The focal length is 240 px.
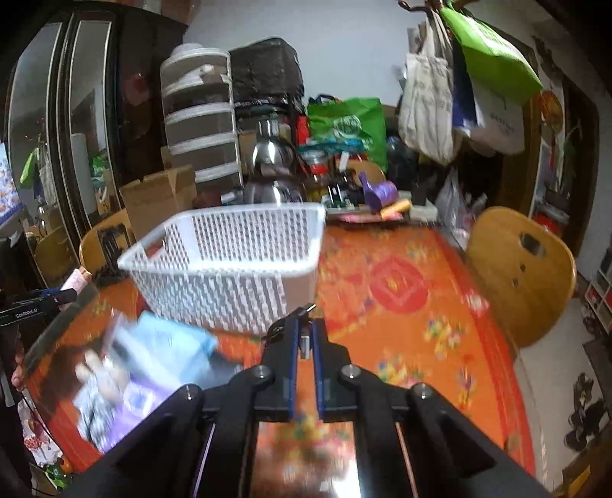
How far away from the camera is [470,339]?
0.872 ft

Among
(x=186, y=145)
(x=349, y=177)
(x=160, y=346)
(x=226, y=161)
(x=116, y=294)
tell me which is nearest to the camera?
(x=160, y=346)

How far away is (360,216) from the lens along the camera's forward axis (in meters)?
0.588

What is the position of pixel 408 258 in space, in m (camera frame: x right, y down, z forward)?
(0.221, -0.009, 0.460)

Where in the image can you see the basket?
(229, 264)

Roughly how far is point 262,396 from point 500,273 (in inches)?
28.73

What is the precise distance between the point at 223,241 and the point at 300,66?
4.242 feet

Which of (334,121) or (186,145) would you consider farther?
(334,121)

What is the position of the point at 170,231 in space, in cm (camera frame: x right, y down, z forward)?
(-25.7, -6.1, 40.2)

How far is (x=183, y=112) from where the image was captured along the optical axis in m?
0.510

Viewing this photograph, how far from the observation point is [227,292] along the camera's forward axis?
0.258 m

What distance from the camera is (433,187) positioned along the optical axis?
2.633ft

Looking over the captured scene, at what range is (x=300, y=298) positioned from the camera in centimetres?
26.5

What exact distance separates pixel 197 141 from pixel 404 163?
0.925m

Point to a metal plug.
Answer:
[304, 343]

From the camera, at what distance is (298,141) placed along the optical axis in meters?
1.040

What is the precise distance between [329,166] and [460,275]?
45.8 centimetres

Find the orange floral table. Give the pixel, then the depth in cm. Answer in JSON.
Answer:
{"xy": [401, 291], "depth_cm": 37.5}

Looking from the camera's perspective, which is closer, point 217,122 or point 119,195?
point 217,122

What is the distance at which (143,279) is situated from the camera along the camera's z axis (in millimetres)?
277
